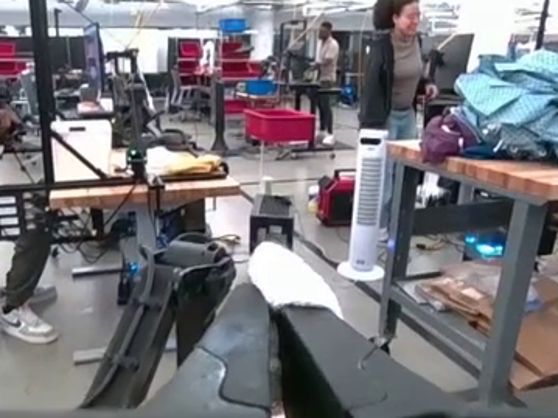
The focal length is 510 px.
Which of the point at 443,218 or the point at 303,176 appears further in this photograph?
the point at 303,176

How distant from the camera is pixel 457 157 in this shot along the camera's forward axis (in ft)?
5.869

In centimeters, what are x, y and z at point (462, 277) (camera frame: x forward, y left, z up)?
(212.5, -73.0, -27.8)

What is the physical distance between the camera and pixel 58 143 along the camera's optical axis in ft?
6.433

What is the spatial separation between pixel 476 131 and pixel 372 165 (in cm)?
112.5

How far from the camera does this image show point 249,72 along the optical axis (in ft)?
19.129

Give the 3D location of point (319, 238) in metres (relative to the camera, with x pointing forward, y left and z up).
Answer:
(3.745, -0.282, -0.218)

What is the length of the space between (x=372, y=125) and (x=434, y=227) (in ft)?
2.747

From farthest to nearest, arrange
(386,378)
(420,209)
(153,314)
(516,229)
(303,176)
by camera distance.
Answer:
(303,176), (420,209), (516,229), (153,314), (386,378)

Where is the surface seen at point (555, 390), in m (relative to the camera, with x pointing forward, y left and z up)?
(2.280, -1.174, -0.782)

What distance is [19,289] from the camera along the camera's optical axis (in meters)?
2.338

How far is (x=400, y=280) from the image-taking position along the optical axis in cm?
217.5

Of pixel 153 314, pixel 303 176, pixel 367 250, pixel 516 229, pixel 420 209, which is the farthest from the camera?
pixel 303 176

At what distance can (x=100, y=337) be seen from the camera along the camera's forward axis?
2337 mm

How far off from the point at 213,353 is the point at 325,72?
19.634ft

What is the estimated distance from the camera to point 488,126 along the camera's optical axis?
1738 millimetres

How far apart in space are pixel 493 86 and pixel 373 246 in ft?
4.857

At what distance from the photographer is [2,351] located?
7.065ft

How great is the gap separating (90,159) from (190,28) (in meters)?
4.187

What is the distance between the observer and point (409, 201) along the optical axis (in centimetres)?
206.8

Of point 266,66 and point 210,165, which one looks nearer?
point 210,165

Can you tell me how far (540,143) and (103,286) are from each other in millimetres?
2271
